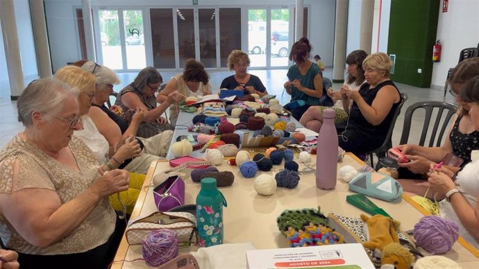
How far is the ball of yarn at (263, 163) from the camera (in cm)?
182.9
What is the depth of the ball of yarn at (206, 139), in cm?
229.7
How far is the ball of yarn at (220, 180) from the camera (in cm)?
165.3
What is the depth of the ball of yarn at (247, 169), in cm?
176.0
